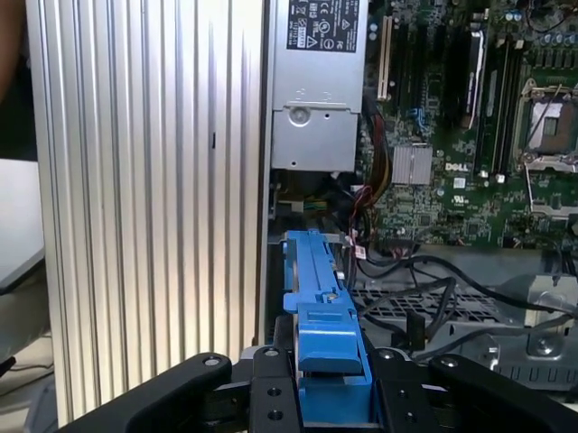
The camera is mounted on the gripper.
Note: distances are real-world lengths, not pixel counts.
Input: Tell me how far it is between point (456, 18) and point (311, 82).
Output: 24.4 centimetres.
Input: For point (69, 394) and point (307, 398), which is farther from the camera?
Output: Point (69, 394).
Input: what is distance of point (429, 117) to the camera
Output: 40.6 centimetres.
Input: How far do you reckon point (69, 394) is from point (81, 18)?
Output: 48.4 centimetres.
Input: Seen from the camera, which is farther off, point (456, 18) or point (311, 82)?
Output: Point (456, 18).
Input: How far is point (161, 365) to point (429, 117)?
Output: 46.0 centimetres.
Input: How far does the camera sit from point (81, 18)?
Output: 41.5 centimetres.
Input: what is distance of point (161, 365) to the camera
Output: 47.5 centimetres.
